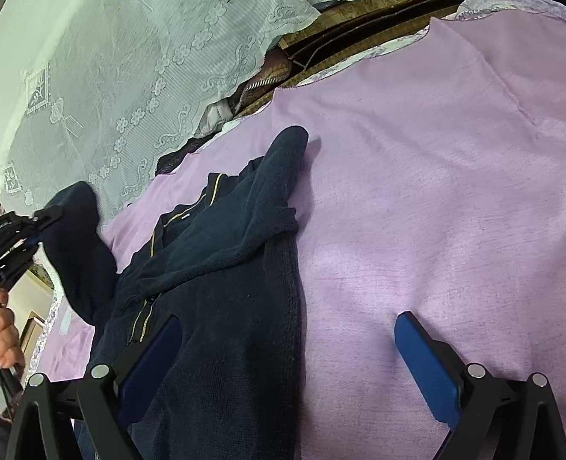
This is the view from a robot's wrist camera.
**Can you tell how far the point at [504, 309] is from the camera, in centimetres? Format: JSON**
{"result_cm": 7.0}

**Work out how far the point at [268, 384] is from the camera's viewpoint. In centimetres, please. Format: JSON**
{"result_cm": 10.8}

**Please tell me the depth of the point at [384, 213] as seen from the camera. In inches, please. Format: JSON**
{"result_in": 5.7}

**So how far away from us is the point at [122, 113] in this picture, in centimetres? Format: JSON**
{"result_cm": 56.0}

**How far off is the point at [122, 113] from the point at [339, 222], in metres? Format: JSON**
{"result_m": 0.682}

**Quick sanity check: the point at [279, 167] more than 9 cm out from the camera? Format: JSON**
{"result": true}

